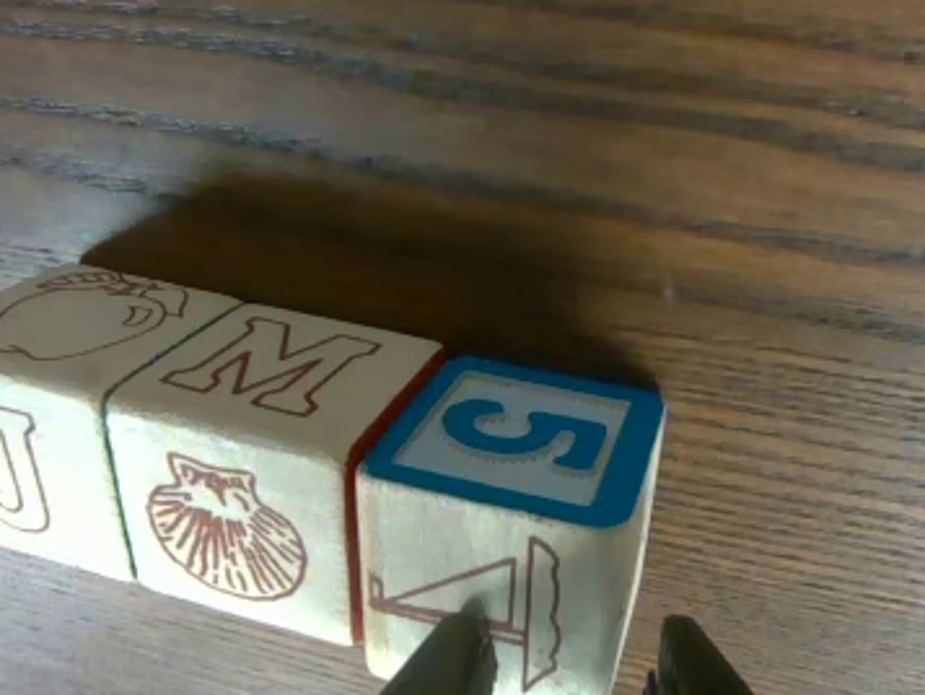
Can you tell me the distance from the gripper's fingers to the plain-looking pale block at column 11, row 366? 7.4 centimeters
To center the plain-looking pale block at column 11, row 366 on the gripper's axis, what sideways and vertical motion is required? 6.6 centimeters to the left; 2.8 centimeters up
